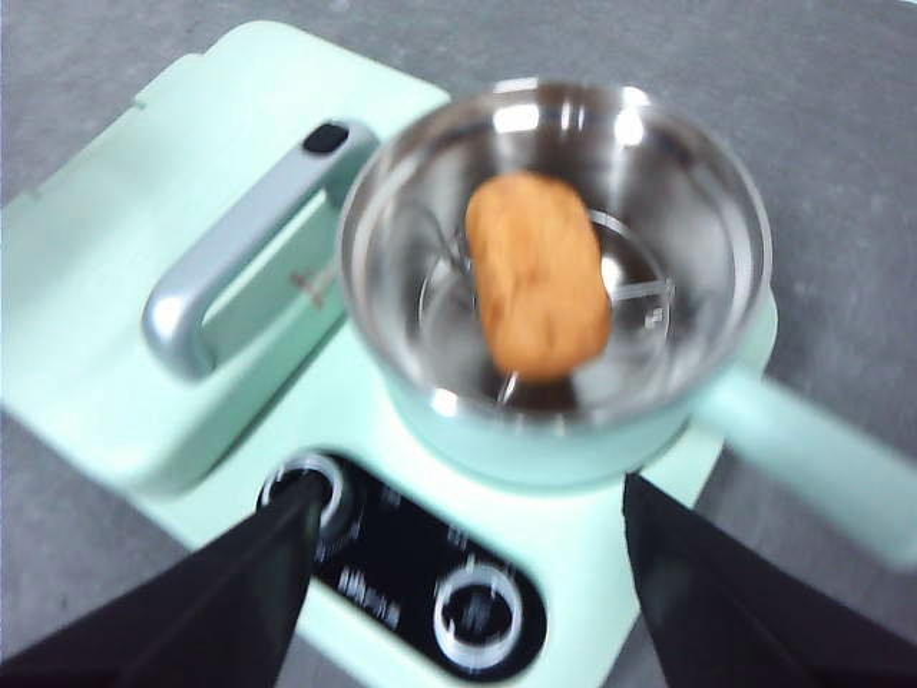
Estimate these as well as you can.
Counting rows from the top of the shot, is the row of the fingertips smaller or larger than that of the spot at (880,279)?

Larger

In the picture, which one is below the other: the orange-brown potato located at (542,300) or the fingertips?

The fingertips

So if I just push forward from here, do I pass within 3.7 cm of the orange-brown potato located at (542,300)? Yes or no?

Yes

